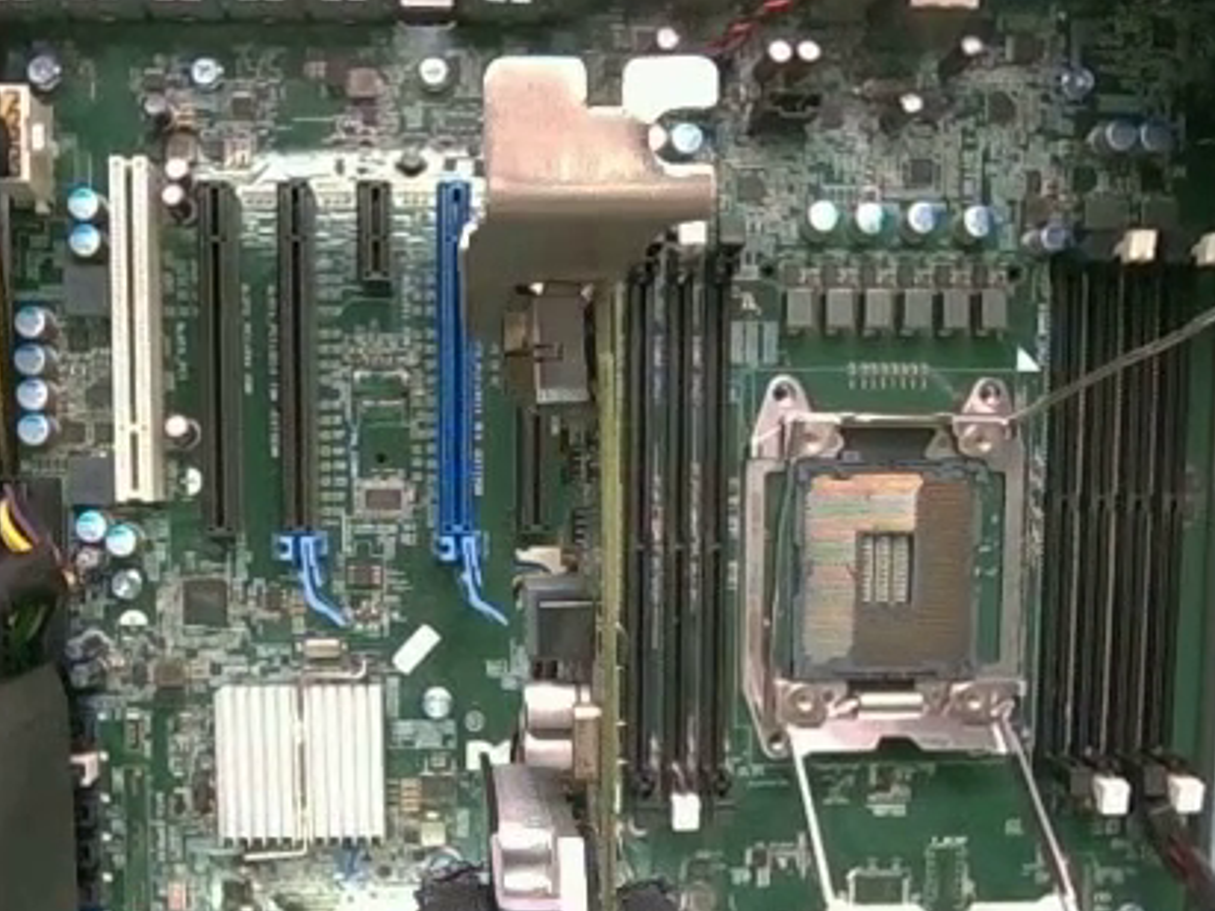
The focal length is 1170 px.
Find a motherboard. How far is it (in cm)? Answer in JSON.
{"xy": [325, 511], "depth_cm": 30.8}
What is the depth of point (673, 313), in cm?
30.4
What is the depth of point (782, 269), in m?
0.306
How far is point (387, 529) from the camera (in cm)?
30.8
